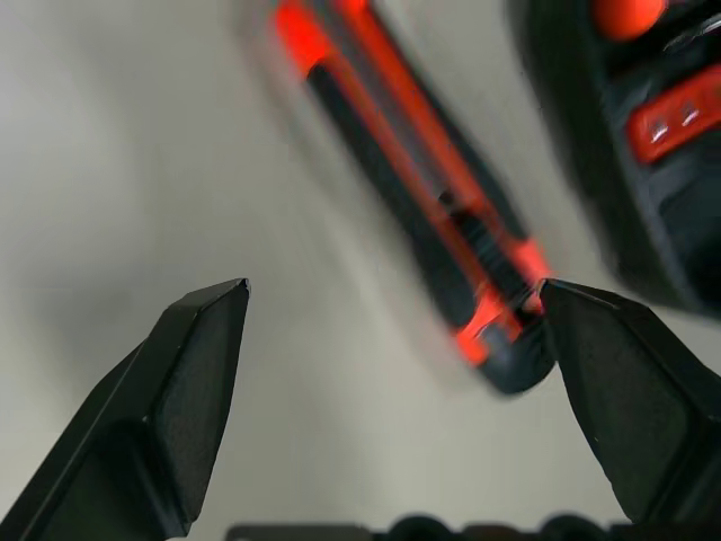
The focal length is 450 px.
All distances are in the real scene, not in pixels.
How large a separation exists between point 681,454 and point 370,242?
9.7cm

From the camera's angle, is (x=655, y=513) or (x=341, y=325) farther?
(x=341, y=325)

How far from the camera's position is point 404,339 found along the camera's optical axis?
14.9 cm

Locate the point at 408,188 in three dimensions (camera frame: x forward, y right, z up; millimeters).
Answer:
(130, 14, 24)

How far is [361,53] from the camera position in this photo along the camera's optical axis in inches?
4.81

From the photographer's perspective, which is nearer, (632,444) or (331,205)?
(632,444)

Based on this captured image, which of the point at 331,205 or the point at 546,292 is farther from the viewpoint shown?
the point at 331,205

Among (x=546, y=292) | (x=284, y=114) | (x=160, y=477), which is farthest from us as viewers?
(x=284, y=114)

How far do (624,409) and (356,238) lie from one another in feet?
0.289

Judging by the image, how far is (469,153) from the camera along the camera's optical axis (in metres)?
0.132

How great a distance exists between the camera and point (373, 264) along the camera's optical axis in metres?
0.144

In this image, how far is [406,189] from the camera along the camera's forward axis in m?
0.130

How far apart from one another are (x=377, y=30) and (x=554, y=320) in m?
0.090

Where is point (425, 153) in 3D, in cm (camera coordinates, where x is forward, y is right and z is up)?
(12.9, 1.9, 3.4)

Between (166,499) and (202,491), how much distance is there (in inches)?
0.45

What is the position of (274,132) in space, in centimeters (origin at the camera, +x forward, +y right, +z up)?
(13.3, -2.5, 4.1)

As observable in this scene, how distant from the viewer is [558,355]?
9.7 centimetres

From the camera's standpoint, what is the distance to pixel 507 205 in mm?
135

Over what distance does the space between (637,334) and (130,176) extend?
125mm

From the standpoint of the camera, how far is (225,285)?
0.319 ft

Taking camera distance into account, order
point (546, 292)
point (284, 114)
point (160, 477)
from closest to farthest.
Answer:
point (160, 477) < point (546, 292) < point (284, 114)

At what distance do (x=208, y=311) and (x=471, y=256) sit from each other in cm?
8.1

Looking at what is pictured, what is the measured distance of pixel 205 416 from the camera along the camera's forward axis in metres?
0.076
